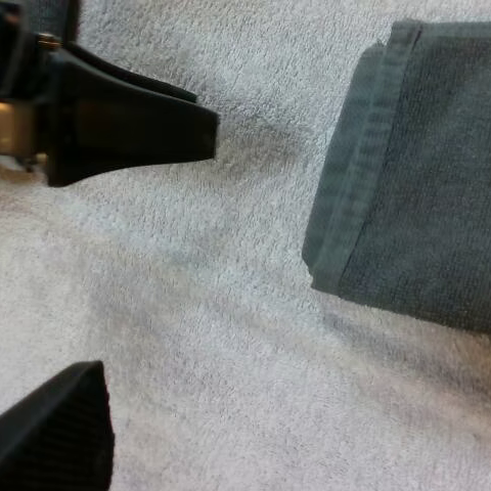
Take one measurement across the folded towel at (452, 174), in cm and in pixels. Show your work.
True span ≈ 16.1 cm
Edge pixels: (452, 23), (452, 326)
Span in the image = 326 − 23 = 303 px
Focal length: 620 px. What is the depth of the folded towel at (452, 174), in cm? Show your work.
Distance from the camera = focal length × true span / span in the image = 620 × 16.1 / 303 = 32.9 cm
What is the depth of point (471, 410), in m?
0.304
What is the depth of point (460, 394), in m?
0.307
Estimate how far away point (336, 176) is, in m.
0.340
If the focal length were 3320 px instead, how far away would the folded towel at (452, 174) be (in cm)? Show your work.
Distance from the camera = focal length × true span / span in the image = 3320 × 16.1 / 303 = 176.4 cm
